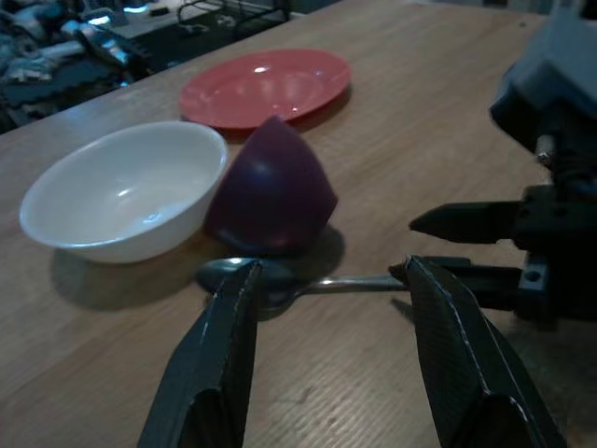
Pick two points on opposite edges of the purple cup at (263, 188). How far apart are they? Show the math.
Actual span ≈ 6.9 cm
Edges: (230, 168), (324, 226)
Span in the image = sqrt((324 - 230)^2 + (226 - 168)^2) = 110 px
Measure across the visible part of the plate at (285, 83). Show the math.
Actual span ≈ 20.4 cm
Edges: (179, 107), (349, 69)
Span in the image = sqrt((349 - 179)^2 + (107 - 69)^2) = 174 px
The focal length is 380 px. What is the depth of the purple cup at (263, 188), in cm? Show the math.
Depth = focal length * actual span / span in the image = 380 * 6.9 / 110 = 23.8 cm
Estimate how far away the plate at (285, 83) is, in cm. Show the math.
Depth = focal length * actual span / span in the image = 380 * 20.4 / 174 = 44.6 cm
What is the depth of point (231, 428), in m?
0.071
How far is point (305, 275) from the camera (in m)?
0.253
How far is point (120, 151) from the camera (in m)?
0.331
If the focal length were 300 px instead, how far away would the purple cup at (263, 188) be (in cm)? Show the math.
Depth = focal length * actual span / span in the image = 300 * 6.9 / 110 = 18.8 cm
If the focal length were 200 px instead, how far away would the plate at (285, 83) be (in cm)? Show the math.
Depth = focal length * actual span / span in the image = 200 * 20.4 / 174 = 23.4 cm
